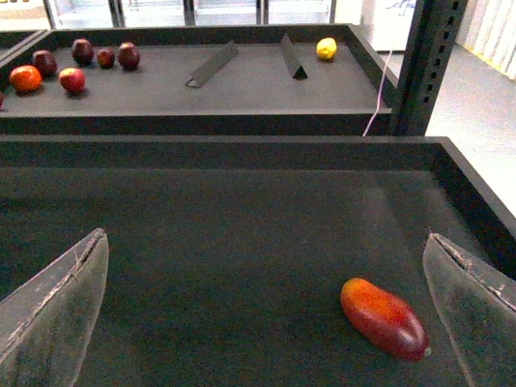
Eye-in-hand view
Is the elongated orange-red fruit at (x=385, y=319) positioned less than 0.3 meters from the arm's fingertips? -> no
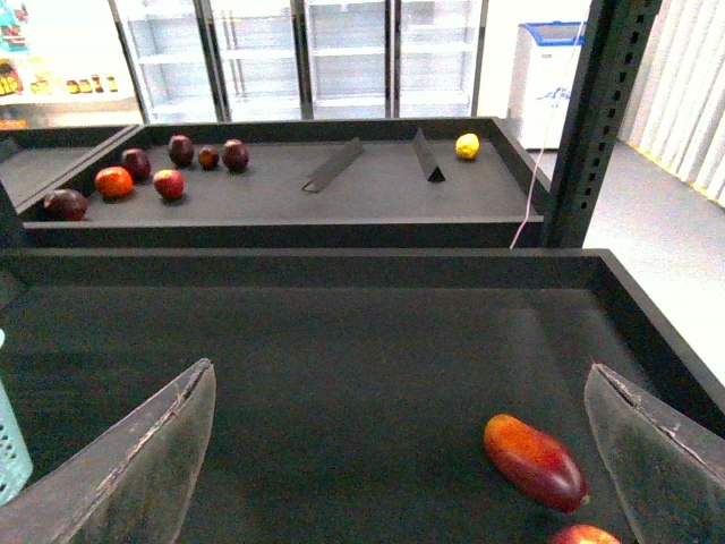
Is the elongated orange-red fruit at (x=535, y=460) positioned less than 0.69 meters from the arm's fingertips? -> yes
